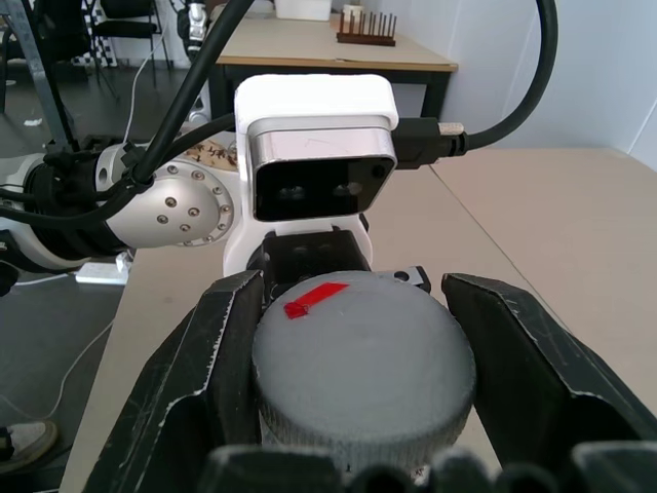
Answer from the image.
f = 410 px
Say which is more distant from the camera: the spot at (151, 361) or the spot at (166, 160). spot at (166, 160)
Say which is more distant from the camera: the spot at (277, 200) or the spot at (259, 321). spot at (277, 200)
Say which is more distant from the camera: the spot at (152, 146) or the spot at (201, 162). spot at (201, 162)
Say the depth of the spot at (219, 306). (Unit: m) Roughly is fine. 0.07
